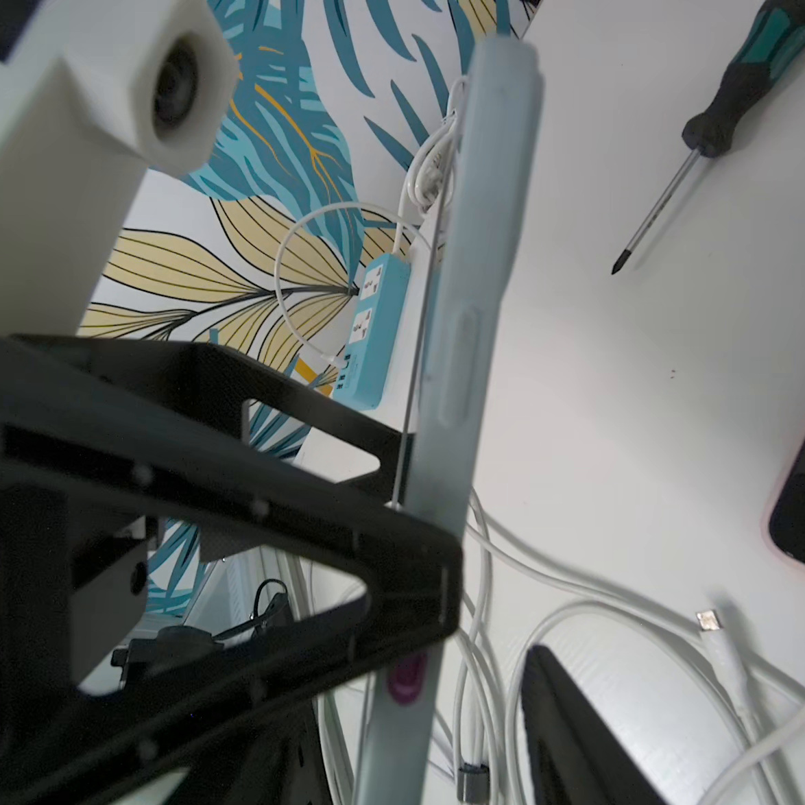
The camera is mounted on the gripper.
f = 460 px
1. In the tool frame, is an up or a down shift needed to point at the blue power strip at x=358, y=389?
down
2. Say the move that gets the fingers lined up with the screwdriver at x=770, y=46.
18.2 cm right, 13.5 cm up
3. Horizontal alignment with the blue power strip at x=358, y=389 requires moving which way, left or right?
left
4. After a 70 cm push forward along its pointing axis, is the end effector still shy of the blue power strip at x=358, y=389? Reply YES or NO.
NO
